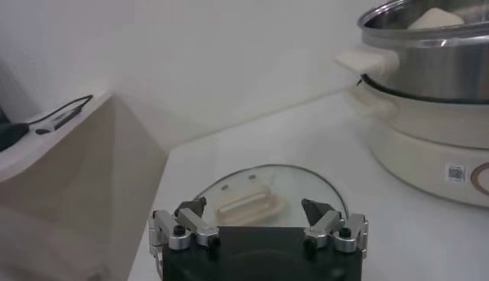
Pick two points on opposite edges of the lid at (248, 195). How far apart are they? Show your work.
Real size ≈ 25.6 cm
Edge pixels: (198, 195), (339, 195)
Apparent size = 339 - 198 = 141 px
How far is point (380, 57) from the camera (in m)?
0.274
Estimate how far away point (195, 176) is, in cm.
55.0
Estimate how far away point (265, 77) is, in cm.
64.4
